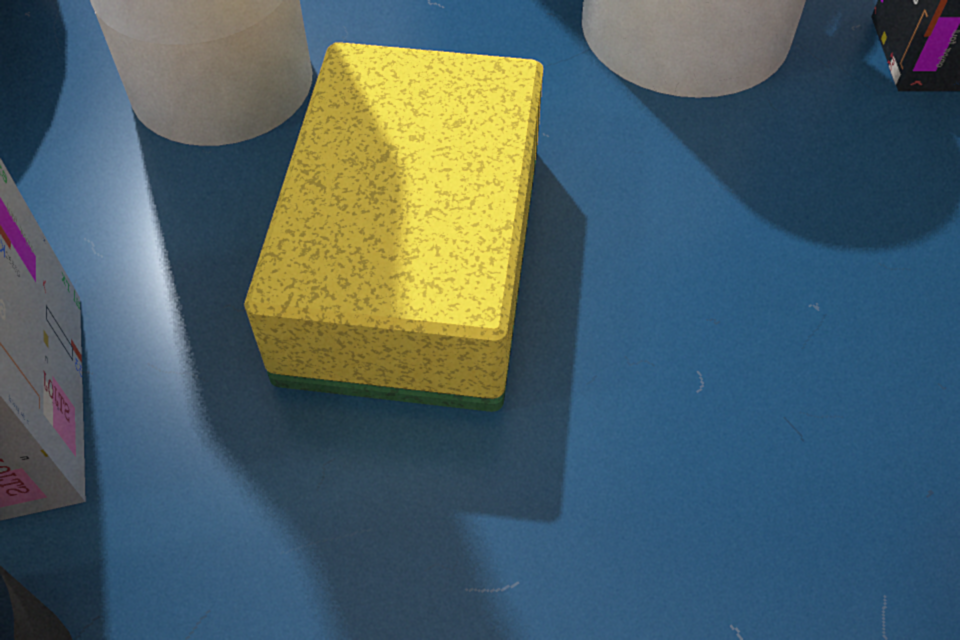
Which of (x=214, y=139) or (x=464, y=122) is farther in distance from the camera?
(x=214, y=139)

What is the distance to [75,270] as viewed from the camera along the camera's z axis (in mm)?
281

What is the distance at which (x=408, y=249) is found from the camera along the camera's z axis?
0.24m

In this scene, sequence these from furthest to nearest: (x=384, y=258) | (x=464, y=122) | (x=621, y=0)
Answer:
(x=621, y=0) > (x=464, y=122) > (x=384, y=258)

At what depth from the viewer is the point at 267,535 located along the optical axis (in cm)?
23.6

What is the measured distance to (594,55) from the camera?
1.092ft

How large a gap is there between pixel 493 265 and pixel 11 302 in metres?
0.11

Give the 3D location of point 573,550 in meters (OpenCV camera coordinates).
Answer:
(0.022, 0.055, 0.234)

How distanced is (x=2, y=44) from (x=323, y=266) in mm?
180

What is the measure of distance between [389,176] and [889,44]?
0.19 metres

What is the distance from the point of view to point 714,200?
0.973ft

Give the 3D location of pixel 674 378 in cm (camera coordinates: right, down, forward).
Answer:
(5.2, 1.6, 26.1)

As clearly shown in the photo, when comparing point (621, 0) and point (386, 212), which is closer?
point (386, 212)

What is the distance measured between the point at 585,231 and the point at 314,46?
119mm

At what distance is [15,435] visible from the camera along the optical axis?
210 millimetres

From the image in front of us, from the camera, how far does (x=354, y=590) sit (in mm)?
228

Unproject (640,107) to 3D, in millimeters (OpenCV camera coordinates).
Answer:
(52, -69, 319)

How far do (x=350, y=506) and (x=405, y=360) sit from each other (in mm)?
38

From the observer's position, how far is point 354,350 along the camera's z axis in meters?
0.24

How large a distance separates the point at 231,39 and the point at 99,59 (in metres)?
0.08

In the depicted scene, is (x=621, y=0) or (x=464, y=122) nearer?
(x=464, y=122)

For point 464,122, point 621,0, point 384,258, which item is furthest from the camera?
point 621,0

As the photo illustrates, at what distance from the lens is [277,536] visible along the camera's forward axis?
0.24m
